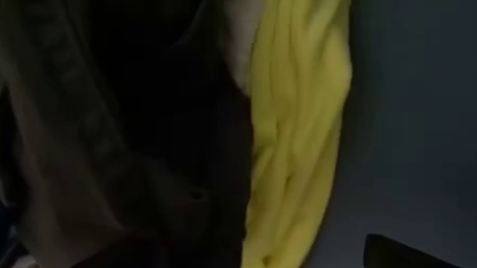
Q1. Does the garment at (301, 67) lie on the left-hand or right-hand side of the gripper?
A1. I'm going with right.

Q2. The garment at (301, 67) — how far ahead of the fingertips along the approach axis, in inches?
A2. Around 1.9in to go.

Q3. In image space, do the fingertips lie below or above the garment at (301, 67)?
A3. The fingertips appear below the garment at (301, 67) in the frame.

